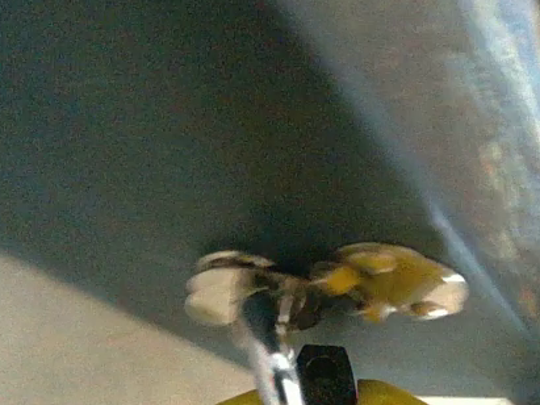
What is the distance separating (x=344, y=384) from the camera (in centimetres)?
7.8

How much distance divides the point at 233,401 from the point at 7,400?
4.2 cm

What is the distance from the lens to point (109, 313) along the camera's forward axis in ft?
0.369

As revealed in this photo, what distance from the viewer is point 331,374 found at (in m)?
0.079

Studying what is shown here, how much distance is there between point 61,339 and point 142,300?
0.056 feet

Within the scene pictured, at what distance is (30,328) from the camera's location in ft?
0.325

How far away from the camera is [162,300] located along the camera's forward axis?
4.02 inches

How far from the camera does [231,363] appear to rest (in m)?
0.138

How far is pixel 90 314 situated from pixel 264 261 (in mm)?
53

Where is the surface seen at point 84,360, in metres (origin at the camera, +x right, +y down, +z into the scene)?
(-0.037, 0.032, 0.106)

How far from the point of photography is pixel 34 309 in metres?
0.100

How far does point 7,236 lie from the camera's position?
8.8 cm

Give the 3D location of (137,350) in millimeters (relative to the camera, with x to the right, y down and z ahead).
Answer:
(-30, 33, 116)

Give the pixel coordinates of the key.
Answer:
(385,283)
